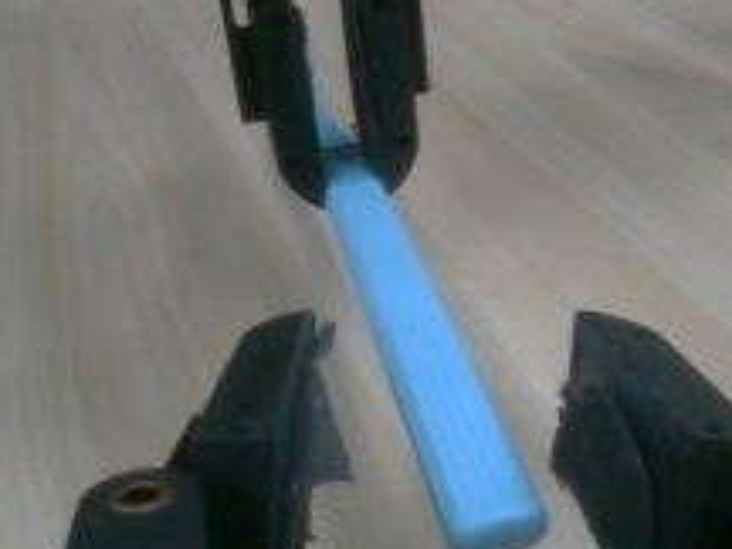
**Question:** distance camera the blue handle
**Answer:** about 0.107 m

